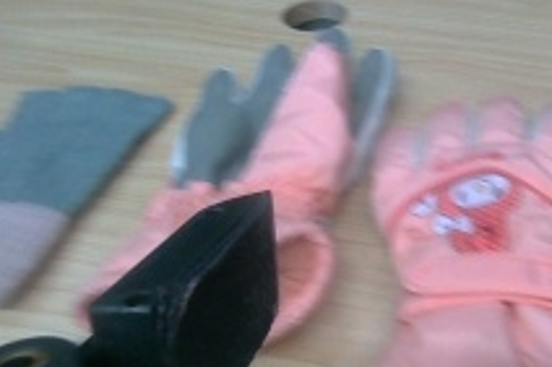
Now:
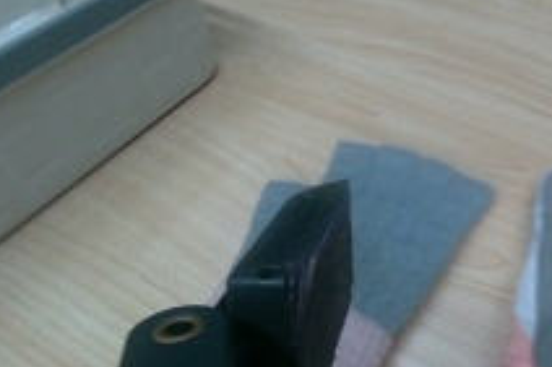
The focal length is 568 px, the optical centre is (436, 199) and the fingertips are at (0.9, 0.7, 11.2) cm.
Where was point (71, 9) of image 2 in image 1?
out of view
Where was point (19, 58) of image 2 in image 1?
out of view
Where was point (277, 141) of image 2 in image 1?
out of view
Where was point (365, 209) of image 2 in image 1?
[47, 135]
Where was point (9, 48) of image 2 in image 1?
out of view
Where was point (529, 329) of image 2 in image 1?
[175, 172]
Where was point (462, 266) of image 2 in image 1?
[141, 161]
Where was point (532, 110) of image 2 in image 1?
[212, 43]
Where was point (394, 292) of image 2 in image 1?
[69, 185]
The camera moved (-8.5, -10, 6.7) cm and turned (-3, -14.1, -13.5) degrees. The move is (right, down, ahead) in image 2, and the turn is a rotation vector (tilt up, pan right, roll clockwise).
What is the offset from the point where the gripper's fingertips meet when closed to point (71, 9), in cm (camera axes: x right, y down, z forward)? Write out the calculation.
In image 1: out of view, so can't triangulate
Estimated depth ≈ 26.8 cm
Right of the camera ≈ -17.4 cm
Down from the camera ≈ -9.1 cm
Offset = (right, down, depth) − fingertips = (-17.4, -9.1, 26.8) − (0.9, 0.7, 11.2) = (-18.3, -9.8, 15.6) cm
Would closing now pinch that exact spot? no
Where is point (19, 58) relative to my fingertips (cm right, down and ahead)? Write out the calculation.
In image 1: out of view, so can't triangulate
Estimated depth ≈ 25.2 cm
Right of the camera ≈ -18.7 cm
Down from the camera ≈ -6.3 cm
Offset = (right, down, depth) − fingertips = (-18.7, -6.3, 25.2) − (0.9, 0.7, 11.2) = (-19.6, -7.0, 14.0) cm
Would closing now pinch that exact spot? no
